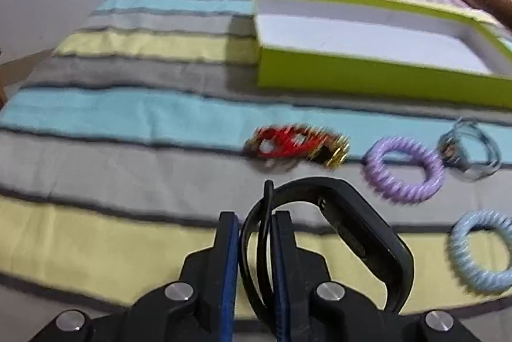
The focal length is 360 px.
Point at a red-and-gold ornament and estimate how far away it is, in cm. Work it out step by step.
Position in the image: (295, 146)
Edges: (249, 138), (349, 150)
Apparent size = √((349 - 249)² + (150 - 138)²) = 101 px
Physical size ≈ 6.0 cm
Distance = focal length · physical size / apparent size = 360 · 6.0 / 101 = 21.4 cm
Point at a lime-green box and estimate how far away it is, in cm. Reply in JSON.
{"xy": [384, 74], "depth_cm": 25.1}
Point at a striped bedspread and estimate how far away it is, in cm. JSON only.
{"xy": [119, 113], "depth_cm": 22.7}
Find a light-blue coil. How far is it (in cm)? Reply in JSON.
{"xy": [486, 250], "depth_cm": 16.2}
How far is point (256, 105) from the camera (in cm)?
24.5
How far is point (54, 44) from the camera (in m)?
1.17
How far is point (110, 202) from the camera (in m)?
0.17
